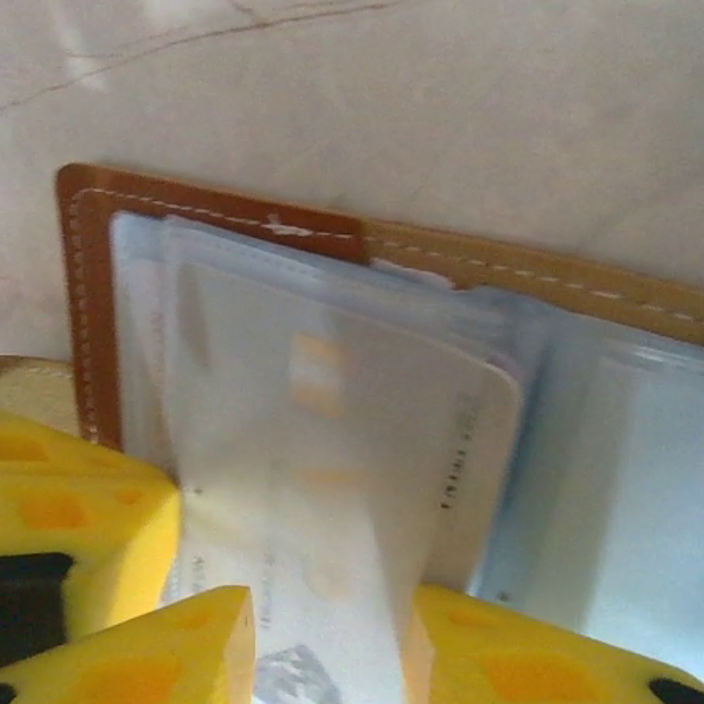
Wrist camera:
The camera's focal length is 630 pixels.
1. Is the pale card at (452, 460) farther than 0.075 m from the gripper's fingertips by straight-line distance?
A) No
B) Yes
A)
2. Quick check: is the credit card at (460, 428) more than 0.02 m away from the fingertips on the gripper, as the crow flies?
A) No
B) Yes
B)
